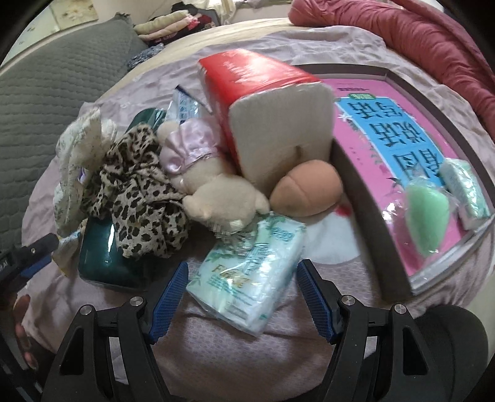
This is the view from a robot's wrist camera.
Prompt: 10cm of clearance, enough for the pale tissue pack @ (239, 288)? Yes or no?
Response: yes

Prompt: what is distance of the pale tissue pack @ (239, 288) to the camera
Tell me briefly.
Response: Roughly 10cm.

